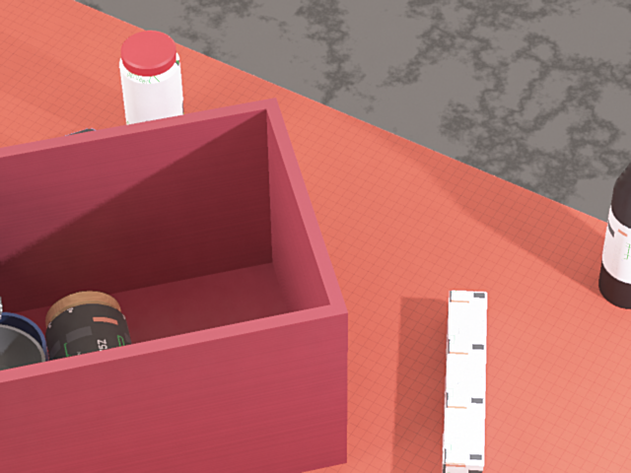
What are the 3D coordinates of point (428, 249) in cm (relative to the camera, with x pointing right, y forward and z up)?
(11.3, 191.1, -1.3)

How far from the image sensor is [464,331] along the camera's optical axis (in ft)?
5.871

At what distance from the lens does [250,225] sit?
6.061 ft

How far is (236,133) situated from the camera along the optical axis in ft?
5.734

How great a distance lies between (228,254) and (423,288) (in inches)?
7.67

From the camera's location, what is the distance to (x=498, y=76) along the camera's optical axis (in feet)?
11.210

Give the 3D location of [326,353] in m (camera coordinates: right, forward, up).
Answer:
(0.010, 1.611, -0.099)

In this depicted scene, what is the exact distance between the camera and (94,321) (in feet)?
5.749

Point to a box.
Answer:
[464,383]

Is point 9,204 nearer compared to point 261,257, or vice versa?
point 9,204

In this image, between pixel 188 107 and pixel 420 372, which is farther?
pixel 188 107

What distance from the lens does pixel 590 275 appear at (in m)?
1.887

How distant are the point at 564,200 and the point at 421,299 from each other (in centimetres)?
139.2

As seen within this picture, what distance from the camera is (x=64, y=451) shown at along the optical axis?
1.624 meters

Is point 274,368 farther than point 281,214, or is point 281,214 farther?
point 281,214

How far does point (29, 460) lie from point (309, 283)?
287mm

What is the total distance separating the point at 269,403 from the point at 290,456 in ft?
0.291

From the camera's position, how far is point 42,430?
1594 millimetres
